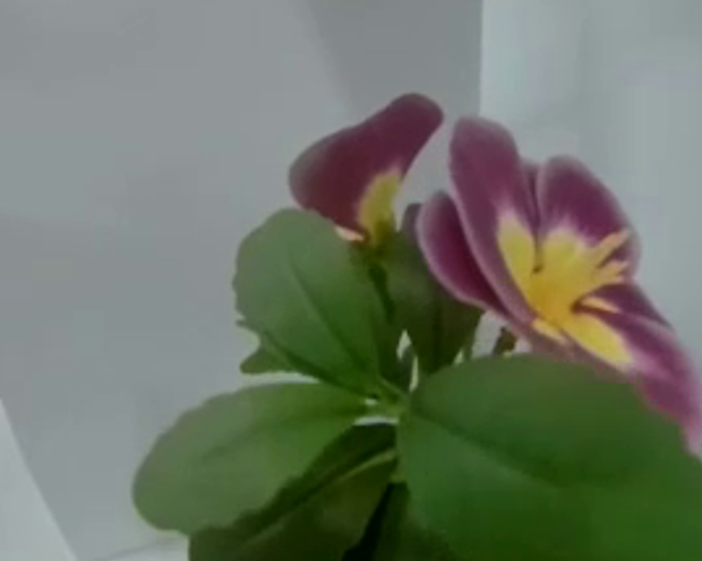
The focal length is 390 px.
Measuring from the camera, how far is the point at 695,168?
16.6 cm

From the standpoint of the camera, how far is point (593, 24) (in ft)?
0.71

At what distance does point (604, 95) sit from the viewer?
21.7 centimetres

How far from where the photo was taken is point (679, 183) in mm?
176

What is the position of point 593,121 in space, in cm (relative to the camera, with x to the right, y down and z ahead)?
(15.0, -11.3, 22.7)

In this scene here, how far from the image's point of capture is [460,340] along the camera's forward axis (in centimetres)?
6.8

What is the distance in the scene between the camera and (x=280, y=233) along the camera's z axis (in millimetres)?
73

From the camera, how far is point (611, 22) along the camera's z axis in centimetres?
20.3

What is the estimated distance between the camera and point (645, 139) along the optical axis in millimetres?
193

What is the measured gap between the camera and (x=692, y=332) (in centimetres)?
17.1
